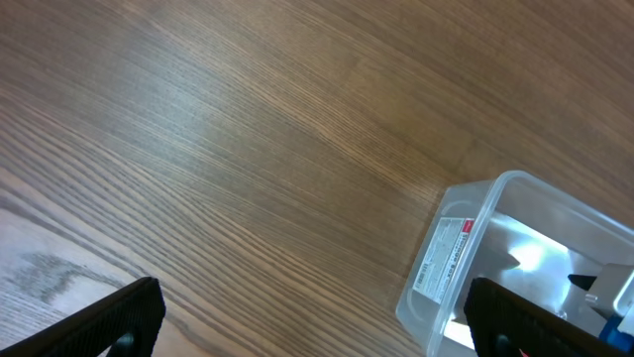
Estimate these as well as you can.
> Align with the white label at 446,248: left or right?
Right
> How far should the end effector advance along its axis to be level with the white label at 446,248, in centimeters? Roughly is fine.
17 cm
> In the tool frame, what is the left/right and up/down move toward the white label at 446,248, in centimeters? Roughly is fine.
12 cm right / 12 cm down
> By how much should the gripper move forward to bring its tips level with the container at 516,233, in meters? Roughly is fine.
0.24 m
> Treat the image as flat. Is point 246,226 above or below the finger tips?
Above
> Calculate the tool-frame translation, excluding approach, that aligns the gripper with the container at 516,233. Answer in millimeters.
236 mm right / 152 mm down
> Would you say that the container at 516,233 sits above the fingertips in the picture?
Yes
